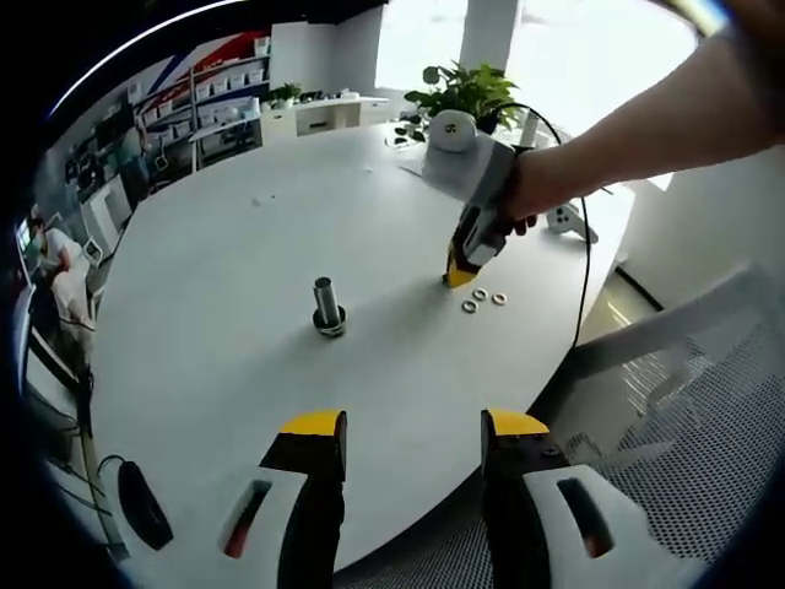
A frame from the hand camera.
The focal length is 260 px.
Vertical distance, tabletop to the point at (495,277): 0.0 cm
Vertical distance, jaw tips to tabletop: 11.1 cm
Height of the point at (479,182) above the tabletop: 16.1 cm
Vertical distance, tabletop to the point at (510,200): 14.8 cm
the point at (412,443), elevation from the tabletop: 0.0 cm
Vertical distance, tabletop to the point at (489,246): 9.7 cm
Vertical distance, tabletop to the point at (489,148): 19.2 cm
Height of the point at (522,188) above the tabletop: 16.3 cm
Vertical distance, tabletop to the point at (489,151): 18.9 cm
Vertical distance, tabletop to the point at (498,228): 11.9 cm
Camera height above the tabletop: 23.7 cm
